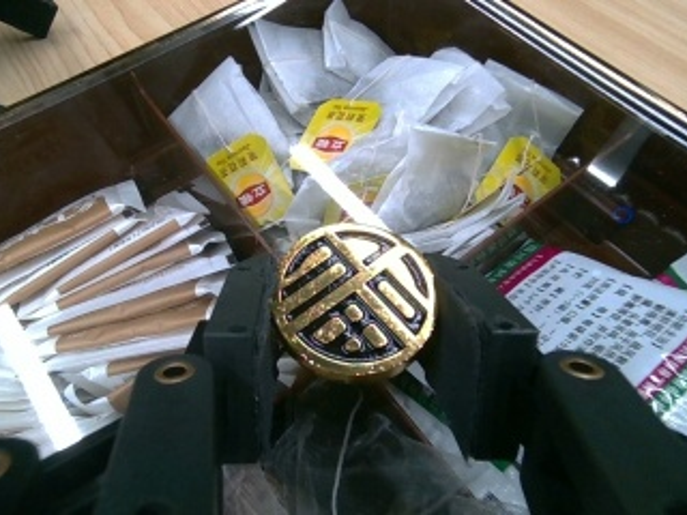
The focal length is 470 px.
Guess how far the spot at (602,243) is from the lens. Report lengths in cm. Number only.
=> 19.0
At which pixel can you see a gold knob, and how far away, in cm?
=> (353,301), 8.7 cm
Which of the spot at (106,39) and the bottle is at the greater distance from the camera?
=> Not visible
